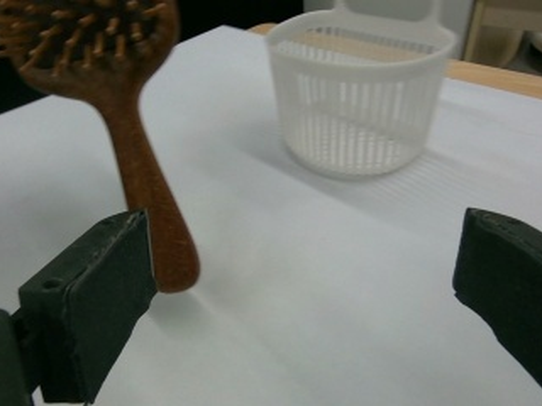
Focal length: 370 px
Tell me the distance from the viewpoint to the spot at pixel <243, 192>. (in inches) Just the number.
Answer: 11.8
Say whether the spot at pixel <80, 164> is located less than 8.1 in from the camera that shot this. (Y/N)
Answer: N.
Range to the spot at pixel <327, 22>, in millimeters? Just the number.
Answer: 312
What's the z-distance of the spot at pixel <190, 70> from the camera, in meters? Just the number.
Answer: 0.504
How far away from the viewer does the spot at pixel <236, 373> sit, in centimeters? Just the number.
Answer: 19.1
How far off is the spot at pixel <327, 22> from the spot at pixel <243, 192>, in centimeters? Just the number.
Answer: 16.2
